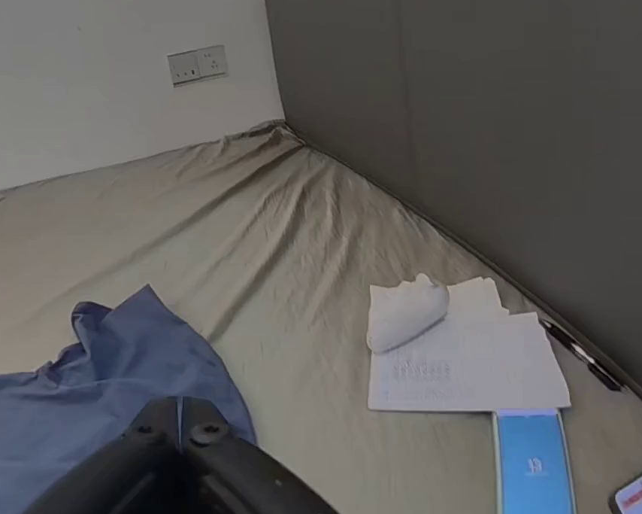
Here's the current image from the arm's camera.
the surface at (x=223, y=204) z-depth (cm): 86.6
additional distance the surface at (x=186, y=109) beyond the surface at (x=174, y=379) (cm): 80.0
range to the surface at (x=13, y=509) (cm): 28.1
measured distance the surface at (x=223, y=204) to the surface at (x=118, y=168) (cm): 52.0
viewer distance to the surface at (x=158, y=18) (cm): 106.9
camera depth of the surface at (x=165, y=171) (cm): 108.6
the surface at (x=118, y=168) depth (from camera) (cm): 115.8
